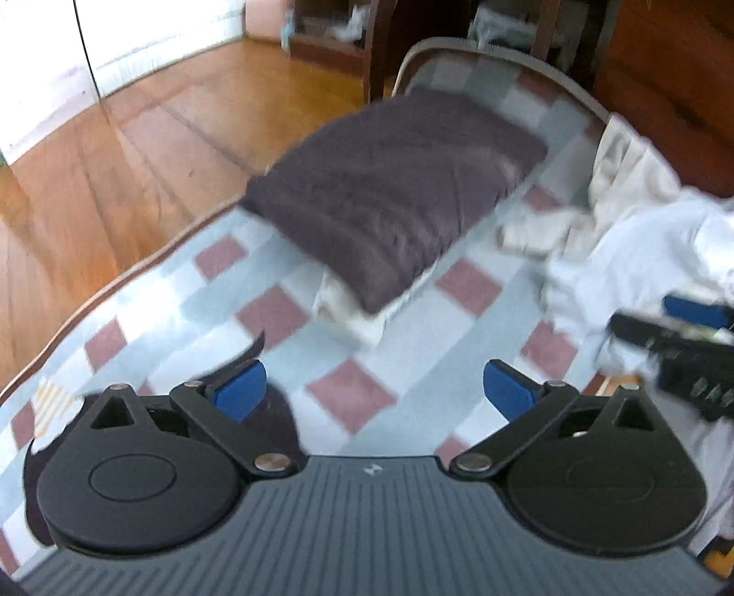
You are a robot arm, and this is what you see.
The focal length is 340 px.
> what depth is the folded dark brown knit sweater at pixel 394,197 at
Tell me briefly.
Somewhere near 0.319 meters.
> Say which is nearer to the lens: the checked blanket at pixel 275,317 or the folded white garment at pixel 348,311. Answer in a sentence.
That's the folded white garment.
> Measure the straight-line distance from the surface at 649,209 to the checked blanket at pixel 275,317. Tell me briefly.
About 0.560 meters, straight-line.
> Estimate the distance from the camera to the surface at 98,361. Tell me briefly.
Depth: 0.331 meters.
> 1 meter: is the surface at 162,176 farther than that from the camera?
no
